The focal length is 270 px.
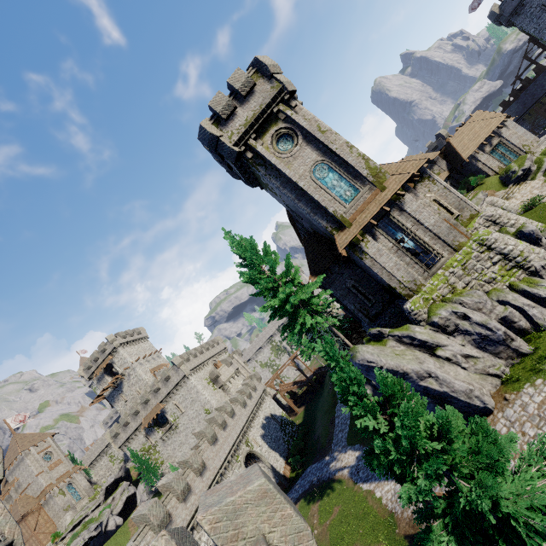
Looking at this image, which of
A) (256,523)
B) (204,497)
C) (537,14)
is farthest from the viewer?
(537,14)

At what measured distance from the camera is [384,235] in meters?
18.8

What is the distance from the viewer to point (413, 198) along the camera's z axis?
18.5 m

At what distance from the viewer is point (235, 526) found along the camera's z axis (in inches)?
189

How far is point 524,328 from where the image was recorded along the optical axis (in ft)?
49.6

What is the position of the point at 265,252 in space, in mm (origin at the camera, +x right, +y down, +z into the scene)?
(-527, -1456, 19828)

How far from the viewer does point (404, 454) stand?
7.43 m

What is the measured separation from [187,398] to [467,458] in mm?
49561

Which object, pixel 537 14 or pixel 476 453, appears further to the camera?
pixel 537 14

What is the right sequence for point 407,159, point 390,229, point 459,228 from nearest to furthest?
point 459,228 < point 390,229 < point 407,159

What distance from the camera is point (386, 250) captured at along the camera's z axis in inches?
742

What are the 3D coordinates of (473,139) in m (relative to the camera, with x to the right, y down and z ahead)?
(25.57, -16.99, 34.75)

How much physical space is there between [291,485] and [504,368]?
1127 inches

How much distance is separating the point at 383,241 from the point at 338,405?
26.2 meters

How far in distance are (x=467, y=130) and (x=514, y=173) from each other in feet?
32.4

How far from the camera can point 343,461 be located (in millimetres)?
27125

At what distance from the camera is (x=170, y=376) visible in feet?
162

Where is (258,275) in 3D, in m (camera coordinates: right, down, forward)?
(-0.98, 0.15, 18.98)

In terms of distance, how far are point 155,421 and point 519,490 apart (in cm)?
5615

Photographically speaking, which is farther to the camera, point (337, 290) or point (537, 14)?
point (537, 14)

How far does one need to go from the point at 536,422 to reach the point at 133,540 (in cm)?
2372

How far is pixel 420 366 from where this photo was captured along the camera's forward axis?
1517cm

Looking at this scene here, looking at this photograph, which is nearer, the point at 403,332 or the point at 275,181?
the point at 403,332
